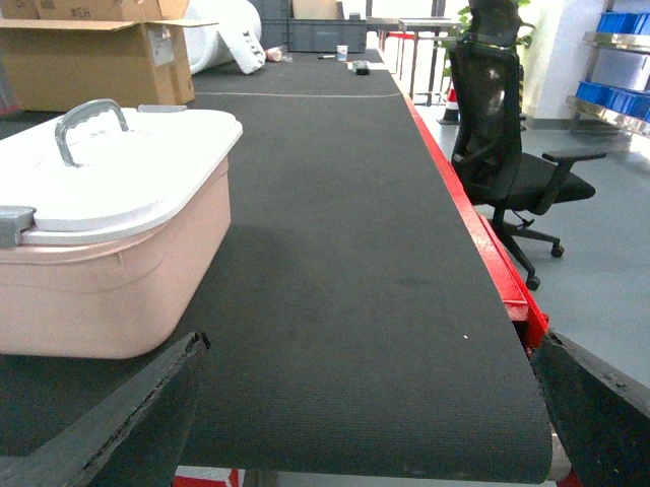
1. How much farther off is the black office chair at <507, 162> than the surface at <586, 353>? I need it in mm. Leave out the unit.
1533
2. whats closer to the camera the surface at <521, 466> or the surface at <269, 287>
surface at <521, 466>
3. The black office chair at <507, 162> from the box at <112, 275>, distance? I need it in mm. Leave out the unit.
1614
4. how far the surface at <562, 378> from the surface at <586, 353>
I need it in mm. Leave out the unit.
8
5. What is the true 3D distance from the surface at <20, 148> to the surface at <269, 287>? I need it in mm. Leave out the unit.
291
